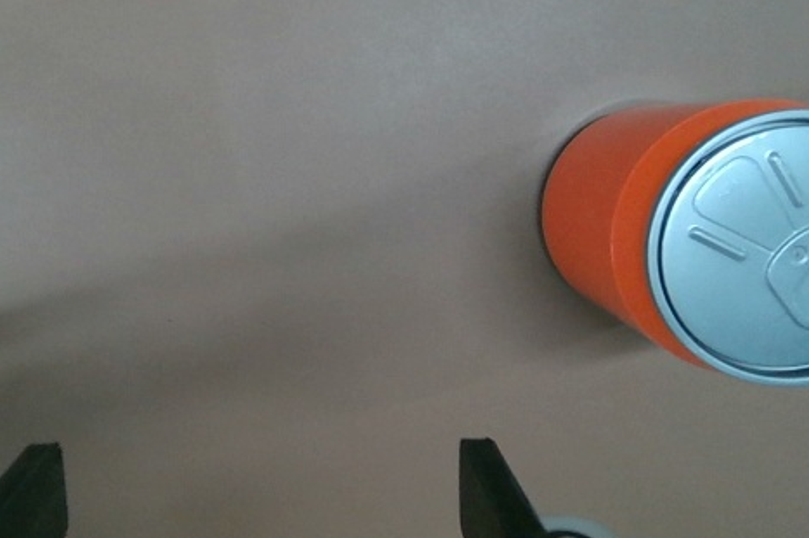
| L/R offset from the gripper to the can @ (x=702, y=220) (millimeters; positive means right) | 248 |
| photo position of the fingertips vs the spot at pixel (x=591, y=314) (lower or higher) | lower |
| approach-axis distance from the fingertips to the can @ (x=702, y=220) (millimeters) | 234 |
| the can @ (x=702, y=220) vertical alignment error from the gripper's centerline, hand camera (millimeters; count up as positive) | 24 |
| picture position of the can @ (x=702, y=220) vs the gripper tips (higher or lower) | higher |
